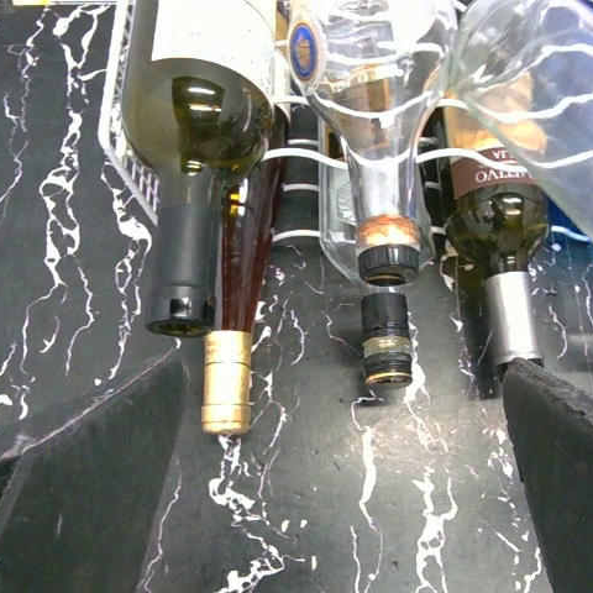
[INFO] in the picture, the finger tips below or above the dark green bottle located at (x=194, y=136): below
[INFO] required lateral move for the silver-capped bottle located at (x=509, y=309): right
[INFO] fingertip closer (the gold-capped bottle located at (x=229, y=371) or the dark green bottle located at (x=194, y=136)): the dark green bottle
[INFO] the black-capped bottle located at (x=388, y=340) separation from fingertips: 173 mm
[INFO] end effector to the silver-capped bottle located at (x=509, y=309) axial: 131 mm
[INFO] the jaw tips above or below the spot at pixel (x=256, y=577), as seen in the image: above
